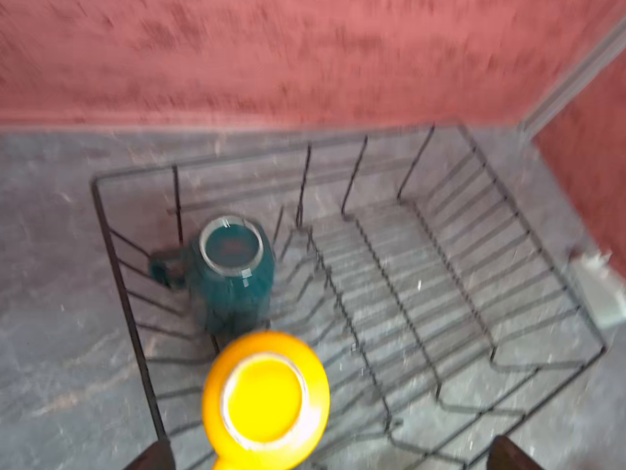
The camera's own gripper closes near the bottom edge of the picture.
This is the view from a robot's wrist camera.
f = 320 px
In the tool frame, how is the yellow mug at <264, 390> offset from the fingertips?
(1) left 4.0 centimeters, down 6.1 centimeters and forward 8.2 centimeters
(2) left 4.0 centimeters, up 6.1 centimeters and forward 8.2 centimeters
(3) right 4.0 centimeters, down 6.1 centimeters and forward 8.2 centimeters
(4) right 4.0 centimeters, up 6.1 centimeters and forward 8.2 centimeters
1
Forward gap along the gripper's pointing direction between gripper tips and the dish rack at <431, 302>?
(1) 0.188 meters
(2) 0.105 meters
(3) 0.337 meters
3
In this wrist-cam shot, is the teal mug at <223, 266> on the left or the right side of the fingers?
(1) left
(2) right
1
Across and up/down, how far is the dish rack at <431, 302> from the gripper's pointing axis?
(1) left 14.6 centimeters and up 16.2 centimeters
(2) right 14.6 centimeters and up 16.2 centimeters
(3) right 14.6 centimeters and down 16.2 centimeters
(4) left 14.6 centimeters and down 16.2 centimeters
3
